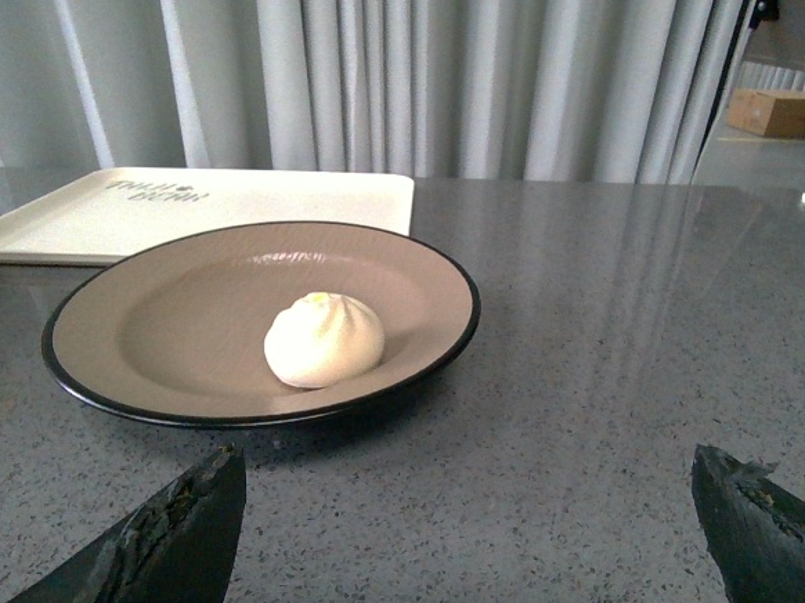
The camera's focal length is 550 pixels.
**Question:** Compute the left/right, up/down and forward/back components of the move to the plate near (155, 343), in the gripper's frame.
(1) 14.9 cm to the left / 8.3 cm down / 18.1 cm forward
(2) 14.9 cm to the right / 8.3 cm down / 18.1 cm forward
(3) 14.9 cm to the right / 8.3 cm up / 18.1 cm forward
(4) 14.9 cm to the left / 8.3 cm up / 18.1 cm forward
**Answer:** (1) 14.9 cm to the left / 8.3 cm down / 18.1 cm forward

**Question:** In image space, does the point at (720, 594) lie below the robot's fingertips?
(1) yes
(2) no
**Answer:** (1) yes

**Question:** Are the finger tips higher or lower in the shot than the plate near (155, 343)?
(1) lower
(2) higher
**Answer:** (1) lower

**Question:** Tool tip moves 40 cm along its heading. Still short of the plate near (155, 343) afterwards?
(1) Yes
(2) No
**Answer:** (2) No

